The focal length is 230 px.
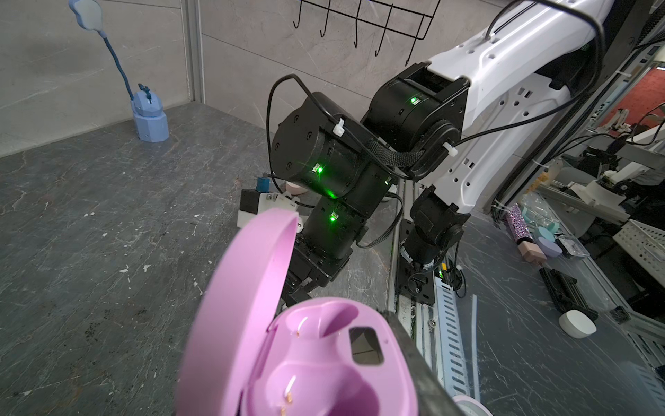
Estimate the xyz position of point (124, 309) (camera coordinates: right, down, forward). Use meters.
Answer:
(-0.257, 0.131, 0.288)

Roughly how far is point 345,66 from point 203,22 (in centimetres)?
45.1

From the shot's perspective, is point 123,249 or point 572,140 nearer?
point 123,249

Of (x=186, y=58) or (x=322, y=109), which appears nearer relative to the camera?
(x=322, y=109)

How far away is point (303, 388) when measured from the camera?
58 mm

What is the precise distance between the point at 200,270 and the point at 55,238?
19.9 centimetres

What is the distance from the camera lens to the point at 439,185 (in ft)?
1.274

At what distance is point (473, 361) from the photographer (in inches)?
14.05

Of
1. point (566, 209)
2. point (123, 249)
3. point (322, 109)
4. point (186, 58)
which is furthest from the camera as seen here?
point (566, 209)

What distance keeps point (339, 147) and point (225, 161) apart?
0.473 m

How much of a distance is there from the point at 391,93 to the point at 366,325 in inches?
7.81

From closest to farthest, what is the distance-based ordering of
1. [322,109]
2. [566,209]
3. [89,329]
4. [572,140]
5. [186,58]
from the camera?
[322,109]
[89,329]
[572,140]
[186,58]
[566,209]

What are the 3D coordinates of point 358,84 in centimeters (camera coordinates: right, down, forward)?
(7.3, -29.6, 65.4)

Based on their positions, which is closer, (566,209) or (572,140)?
(572,140)

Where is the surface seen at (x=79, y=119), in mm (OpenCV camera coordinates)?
(-564, -162, 518)

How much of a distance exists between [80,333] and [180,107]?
616 mm

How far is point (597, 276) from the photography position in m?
0.610

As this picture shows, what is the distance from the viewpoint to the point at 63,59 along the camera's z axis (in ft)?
1.519

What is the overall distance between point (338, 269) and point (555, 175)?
1170 mm

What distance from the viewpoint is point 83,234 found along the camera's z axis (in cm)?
34.3

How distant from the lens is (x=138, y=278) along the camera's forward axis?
31.8cm

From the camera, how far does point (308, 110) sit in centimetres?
18.5

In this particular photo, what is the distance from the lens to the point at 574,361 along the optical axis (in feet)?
1.326
